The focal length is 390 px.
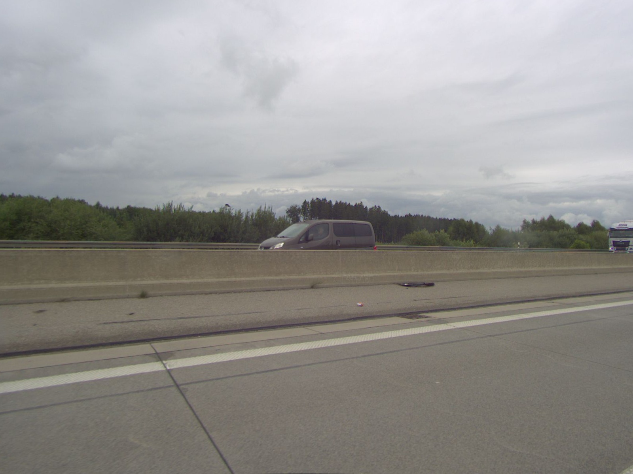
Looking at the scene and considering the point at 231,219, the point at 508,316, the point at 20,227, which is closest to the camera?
the point at 508,316

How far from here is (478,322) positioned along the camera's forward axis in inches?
283

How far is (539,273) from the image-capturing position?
568 inches

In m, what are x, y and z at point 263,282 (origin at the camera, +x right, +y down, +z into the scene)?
(-1.21, 0.99, 8.84)

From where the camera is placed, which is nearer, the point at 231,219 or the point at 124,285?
the point at 124,285

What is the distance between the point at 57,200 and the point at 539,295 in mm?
45854

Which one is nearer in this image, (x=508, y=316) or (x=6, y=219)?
(x=508, y=316)

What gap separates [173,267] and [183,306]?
122cm

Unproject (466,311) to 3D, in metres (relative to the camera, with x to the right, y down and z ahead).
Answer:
(3.15, 1.50, 8.27)

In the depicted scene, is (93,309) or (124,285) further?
(124,285)

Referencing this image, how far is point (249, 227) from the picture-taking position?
50804 millimetres

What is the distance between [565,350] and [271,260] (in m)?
5.85

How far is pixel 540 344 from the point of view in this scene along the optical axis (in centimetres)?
573

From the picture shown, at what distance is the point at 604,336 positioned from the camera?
6.32 metres

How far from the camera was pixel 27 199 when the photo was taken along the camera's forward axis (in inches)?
1641

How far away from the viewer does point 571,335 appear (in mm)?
6303

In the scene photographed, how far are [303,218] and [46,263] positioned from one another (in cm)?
5135

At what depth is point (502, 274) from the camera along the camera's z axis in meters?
13.6

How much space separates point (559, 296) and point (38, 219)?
4343cm

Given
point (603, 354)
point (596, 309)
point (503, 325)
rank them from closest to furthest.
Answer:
point (603, 354) < point (503, 325) < point (596, 309)

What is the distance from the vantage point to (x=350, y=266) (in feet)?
33.8

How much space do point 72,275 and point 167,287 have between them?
1.67 metres

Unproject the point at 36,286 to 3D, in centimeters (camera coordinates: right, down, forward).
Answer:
(-485, 82, 664)
